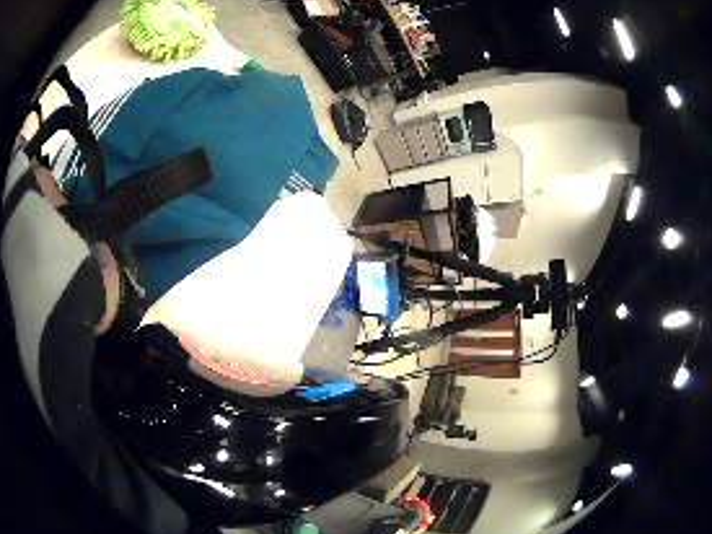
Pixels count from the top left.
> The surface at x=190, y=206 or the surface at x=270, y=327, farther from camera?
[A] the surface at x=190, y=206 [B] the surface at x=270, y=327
[B]
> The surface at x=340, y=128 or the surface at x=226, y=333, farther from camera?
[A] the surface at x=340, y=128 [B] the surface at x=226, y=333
[A]
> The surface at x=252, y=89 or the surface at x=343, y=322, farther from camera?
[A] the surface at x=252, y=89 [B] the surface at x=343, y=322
[B]
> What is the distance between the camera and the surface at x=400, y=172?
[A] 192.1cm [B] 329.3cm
[A]
